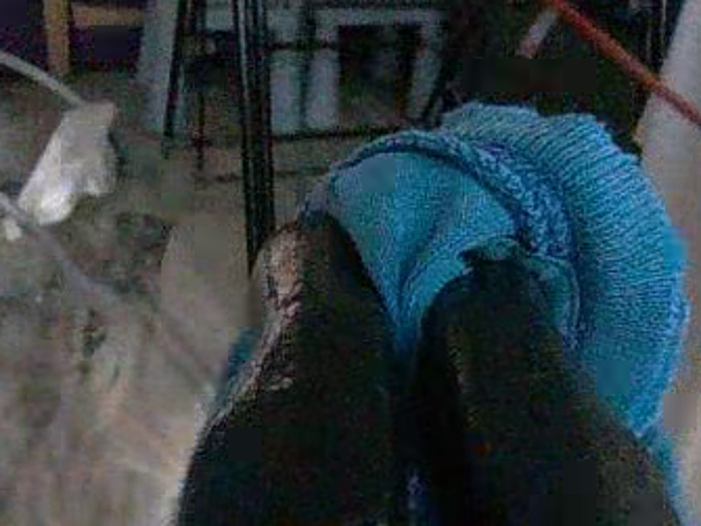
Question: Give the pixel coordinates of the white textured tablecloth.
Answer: There isn't a white textured tablecloth in this view.

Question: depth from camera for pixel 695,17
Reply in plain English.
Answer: Maybe 64.3 cm.

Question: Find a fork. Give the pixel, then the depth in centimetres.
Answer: I can't find the fork in this picture.

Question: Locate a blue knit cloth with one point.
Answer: 517,216

